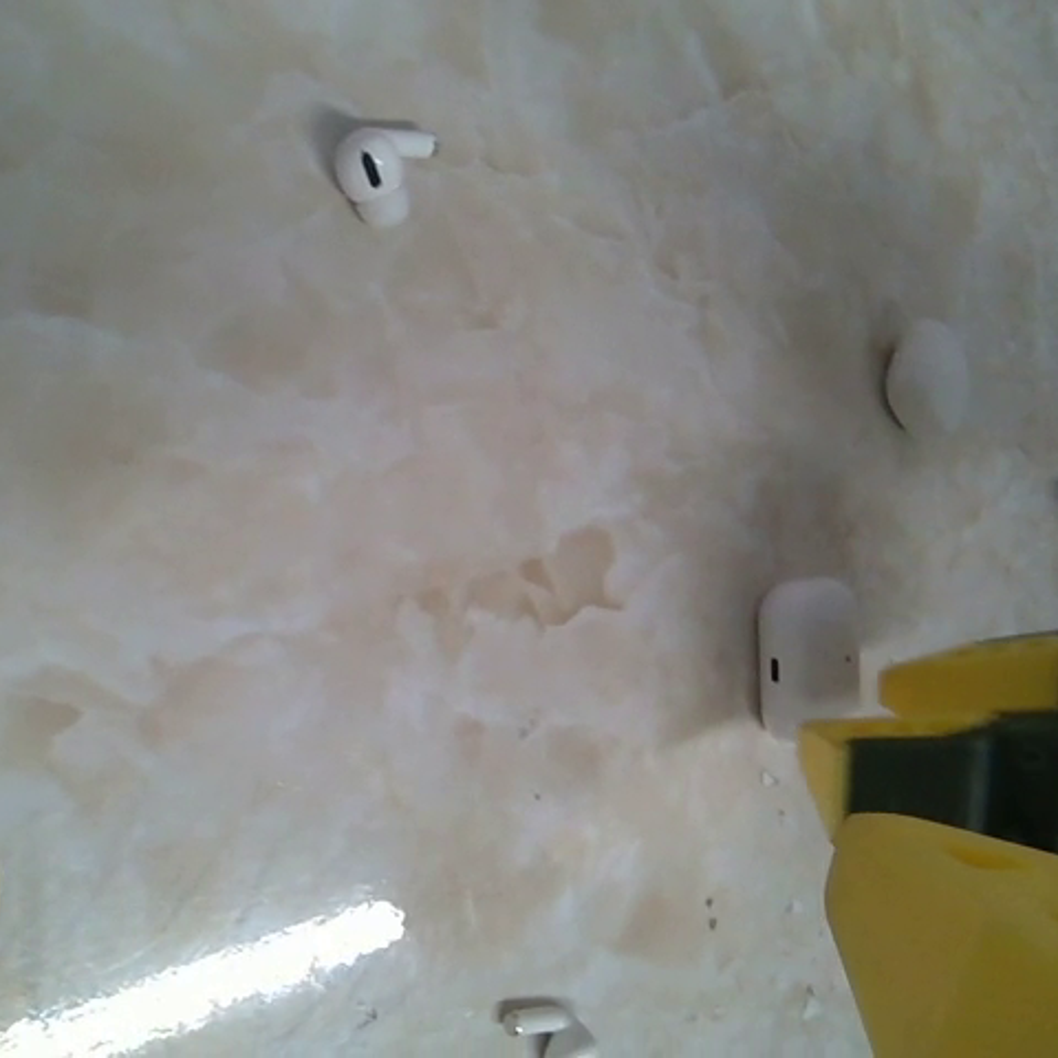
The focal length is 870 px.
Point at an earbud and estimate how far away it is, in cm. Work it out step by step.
Pixel: (371, 155)
Edge pixels: (337, 150), (401, 179)
Span in the image = sqrt((401 - 337)^2 + (179 - 150)^2) = 70 px
Real span ≈ 1.6 cm
Depth = focal length * real span / span in the image = 870 * 1.6 / 70 = 19.9 cm
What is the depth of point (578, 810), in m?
0.25
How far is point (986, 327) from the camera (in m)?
0.44
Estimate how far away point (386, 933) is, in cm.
21.3
